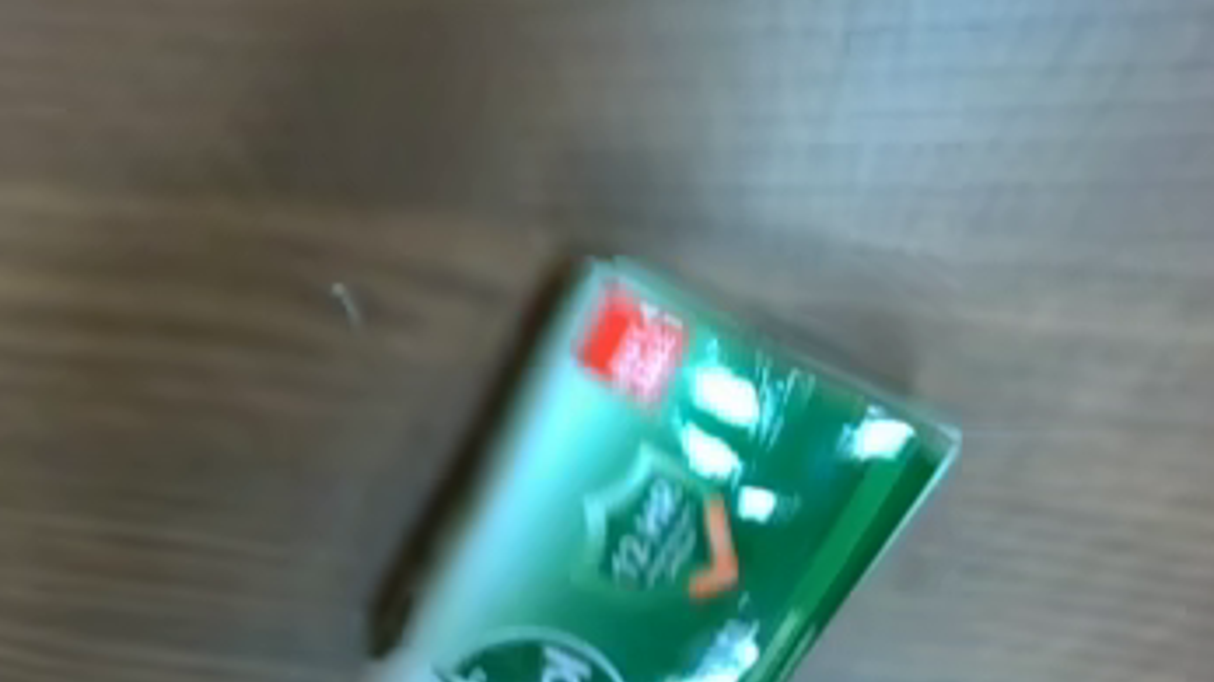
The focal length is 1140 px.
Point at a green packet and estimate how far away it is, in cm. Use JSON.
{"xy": [697, 487], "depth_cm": 15.1}
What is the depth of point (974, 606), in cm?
18.2
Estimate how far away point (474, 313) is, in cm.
17.4
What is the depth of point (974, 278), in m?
0.17
